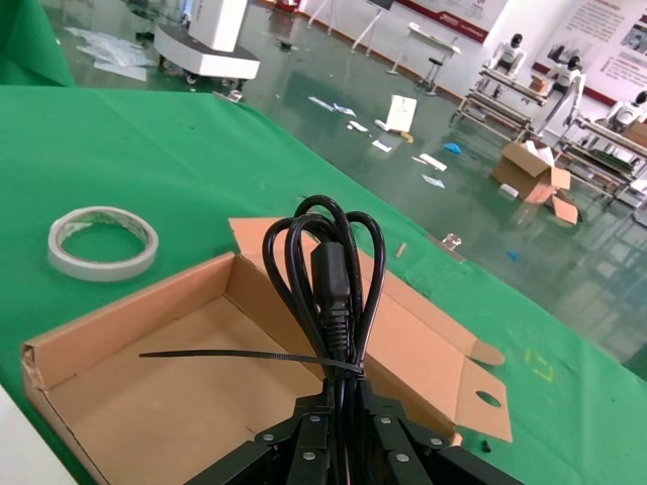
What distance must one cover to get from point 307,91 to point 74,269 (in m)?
4.10

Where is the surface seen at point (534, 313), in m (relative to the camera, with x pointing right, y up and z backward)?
(0.326, -0.107, -0.615)

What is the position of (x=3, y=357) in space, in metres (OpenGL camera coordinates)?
(-0.216, -0.075, -0.263)

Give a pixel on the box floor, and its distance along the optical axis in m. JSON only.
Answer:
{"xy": [161, 404], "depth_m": 0.278}

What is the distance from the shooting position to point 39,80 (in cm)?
108.7

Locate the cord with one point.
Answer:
[330,267]

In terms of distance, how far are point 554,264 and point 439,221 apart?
1.10 meters

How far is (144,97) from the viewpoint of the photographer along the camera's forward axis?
66.9cm

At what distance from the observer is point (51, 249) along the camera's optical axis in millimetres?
331

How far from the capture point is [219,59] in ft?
9.41

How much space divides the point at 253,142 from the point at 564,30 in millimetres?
7021

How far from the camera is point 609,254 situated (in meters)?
3.94

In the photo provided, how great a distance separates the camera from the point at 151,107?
0.65 meters

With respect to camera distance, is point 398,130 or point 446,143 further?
point 446,143

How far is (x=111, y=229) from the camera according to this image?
39.4cm

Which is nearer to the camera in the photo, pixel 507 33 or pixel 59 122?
pixel 59 122

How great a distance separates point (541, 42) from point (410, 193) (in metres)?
4.83

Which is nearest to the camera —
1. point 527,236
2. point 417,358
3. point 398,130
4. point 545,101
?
point 417,358

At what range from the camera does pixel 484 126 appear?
19.837 feet
